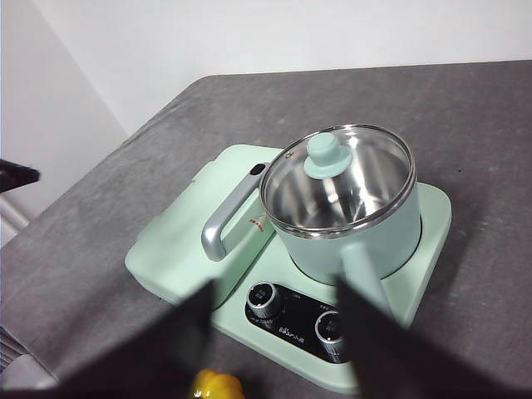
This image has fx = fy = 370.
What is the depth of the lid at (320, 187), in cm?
36.1
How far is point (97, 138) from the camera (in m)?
1.519
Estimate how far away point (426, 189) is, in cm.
43.6
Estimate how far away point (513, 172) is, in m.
0.481
